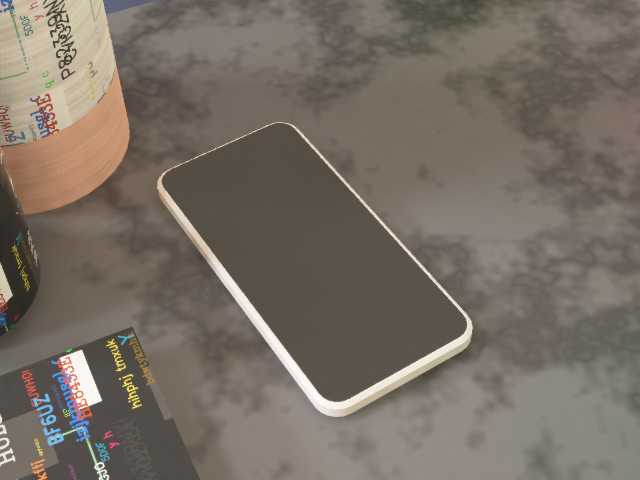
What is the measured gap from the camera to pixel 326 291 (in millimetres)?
426

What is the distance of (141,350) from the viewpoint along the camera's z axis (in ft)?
1.303

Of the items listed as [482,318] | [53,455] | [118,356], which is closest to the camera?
[53,455]

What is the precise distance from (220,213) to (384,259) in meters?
0.071

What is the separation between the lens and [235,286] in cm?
42.9

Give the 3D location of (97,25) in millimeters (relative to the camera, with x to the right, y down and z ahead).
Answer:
(-88, -85, 437)

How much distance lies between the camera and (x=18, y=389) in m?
0.387

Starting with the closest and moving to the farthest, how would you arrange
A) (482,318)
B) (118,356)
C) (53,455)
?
(53,455) → (118,356) → (482,318)

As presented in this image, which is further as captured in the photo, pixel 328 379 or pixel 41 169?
pixel 41 169

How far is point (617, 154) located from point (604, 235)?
48mm

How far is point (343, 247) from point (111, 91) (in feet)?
0.388

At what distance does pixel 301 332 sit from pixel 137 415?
0.070 meters

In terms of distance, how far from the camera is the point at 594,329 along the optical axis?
421 mm

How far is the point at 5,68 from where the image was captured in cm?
41.0

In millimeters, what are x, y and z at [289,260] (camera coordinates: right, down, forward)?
(-12, 8, 437)

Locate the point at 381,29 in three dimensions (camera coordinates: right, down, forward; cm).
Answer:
(3.0, -10.3, 54.2)

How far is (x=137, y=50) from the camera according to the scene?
53.6 cm

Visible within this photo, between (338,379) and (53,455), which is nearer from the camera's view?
(53,455)

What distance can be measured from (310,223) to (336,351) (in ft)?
0.210

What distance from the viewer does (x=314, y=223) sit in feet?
1.473

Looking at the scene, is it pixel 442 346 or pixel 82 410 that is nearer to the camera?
pixel 82 410

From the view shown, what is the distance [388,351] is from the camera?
40.7cm

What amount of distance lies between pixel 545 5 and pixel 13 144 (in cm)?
27.1
